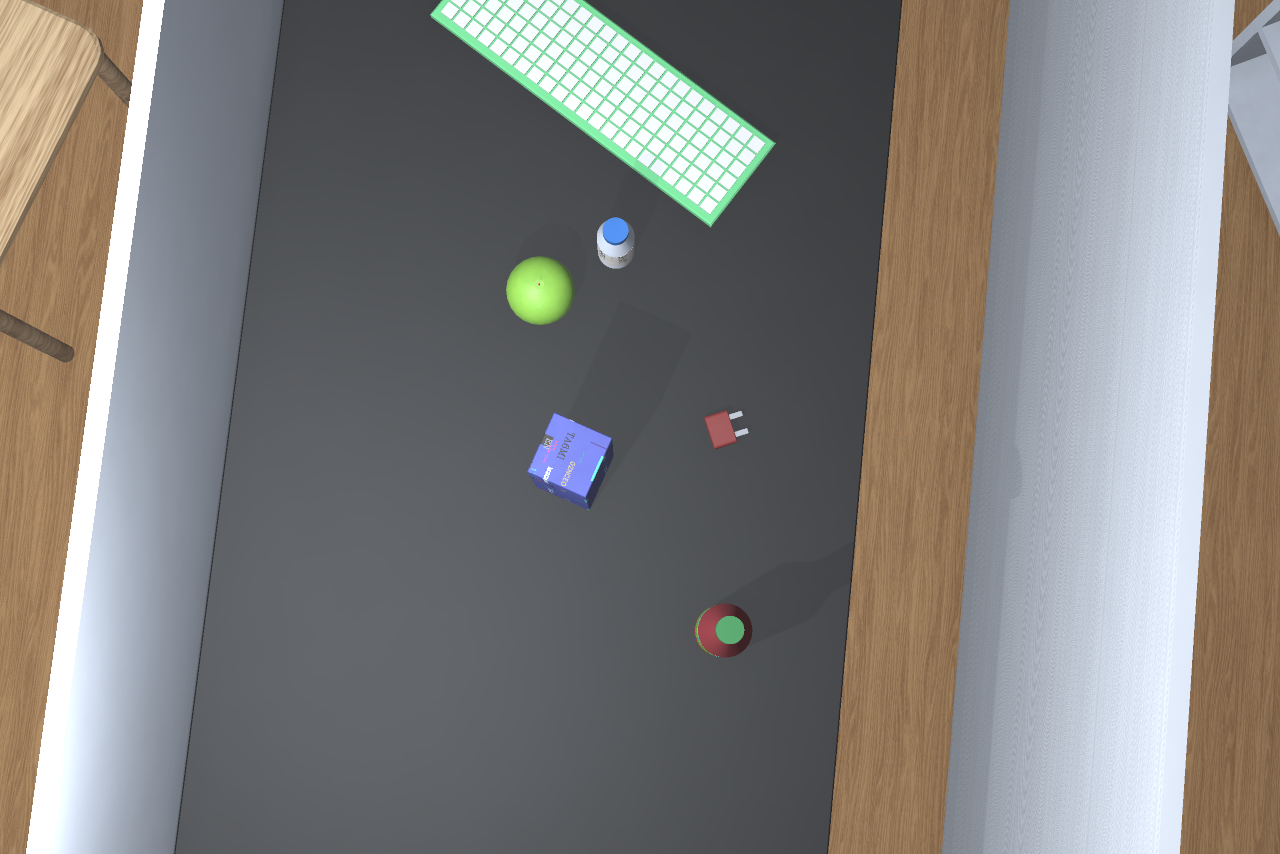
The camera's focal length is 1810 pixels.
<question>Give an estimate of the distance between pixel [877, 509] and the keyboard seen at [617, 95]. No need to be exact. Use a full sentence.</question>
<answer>The distance from pixel [877, 509] to the keyboard seen at [617, 95] is 0.9 m.</answer>
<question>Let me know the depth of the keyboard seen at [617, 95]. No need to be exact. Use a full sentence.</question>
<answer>The depth at the keyboard seen at [617, 95] is 2.2 m.</answer>
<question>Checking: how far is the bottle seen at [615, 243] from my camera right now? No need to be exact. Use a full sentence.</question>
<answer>The bottle seen at [615, 243] sits 2.1 m from the camera.</answer>
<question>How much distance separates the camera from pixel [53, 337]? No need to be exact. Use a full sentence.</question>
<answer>The estimated depth of pixel [53, 337] from the camera is 2.8 m.</answer>
